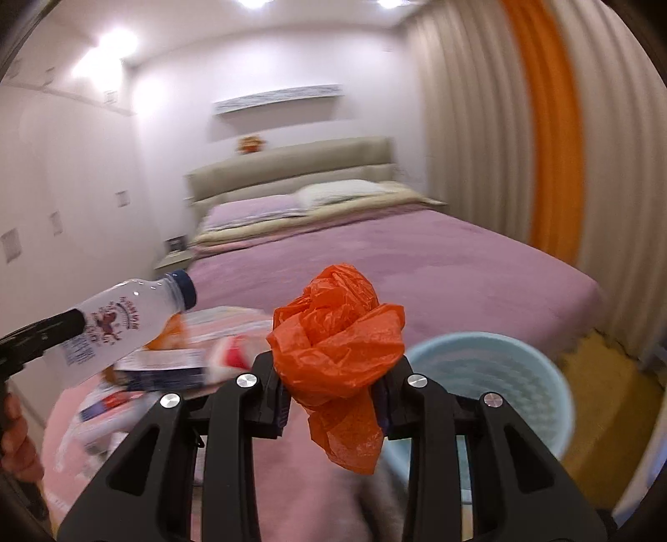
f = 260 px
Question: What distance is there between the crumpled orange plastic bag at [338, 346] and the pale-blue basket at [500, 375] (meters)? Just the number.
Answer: 0.41

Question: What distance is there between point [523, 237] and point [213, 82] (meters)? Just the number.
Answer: 2.87

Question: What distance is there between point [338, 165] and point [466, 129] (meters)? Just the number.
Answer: 1.17

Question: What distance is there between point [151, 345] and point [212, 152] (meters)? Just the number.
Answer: 2.20

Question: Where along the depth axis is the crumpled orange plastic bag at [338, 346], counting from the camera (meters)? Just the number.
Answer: 0.07

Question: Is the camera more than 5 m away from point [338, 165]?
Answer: no

